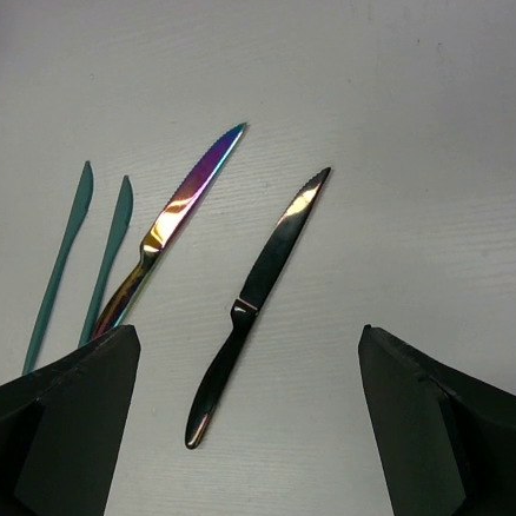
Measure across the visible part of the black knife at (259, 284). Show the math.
Physical size ≈ 20.0 cm
Edge pixels: (185, 439), (309, 181)
Size in the image = √((309 − 185)² + (439 − 181)²) = 286 px
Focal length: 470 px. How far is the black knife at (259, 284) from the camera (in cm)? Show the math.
Depth = focal length × physical size / size in the image = 470 × 20.0 / 286 = 32.9 cm
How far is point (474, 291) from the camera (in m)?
0.271
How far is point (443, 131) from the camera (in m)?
0.276
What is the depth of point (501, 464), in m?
0.064
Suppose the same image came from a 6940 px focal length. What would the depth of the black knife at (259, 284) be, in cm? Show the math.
Depth = focal length × physical size / size in the image = 6940 × 20.0 / 286 = 485.3 cm
